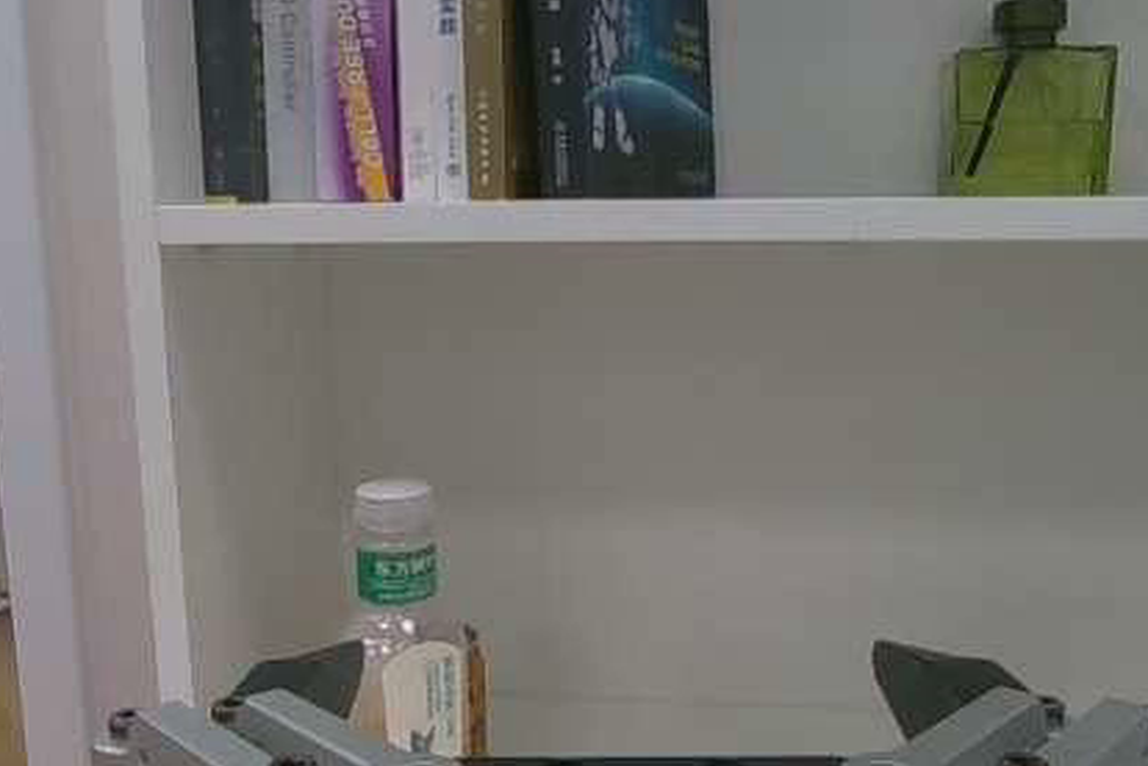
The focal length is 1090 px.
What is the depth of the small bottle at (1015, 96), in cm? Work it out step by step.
Physical size: about 8.9 cm
Endpoints: (955, 93), (1113, 103)
Apparent size = sqrt((1113 - 955)^2 + (103 - 93)^2) = 158 px
Distance from the camera = focal length * physical size / apparent size = 1090 * 8.9 / 158 = 61.4 cm
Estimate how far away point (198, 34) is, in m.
0.541
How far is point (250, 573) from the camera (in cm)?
61.8
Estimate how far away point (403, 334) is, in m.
0.749
